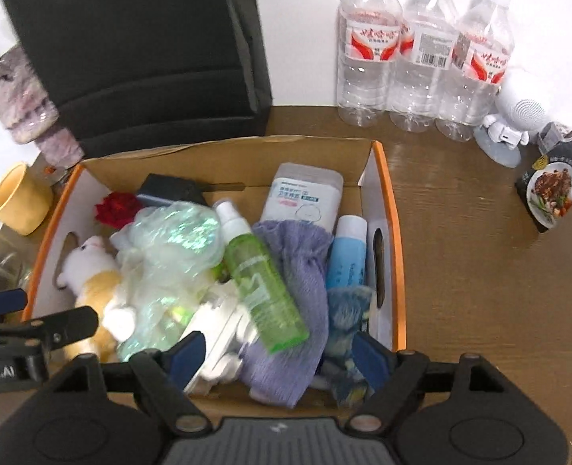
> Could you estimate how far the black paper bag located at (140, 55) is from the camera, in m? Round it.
0.22 m
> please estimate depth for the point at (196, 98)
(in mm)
270 mm
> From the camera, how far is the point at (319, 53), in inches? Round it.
13 in
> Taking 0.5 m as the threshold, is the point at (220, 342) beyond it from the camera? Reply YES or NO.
NO
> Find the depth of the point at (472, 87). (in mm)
273 mm
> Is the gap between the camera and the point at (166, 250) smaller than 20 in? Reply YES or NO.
YES
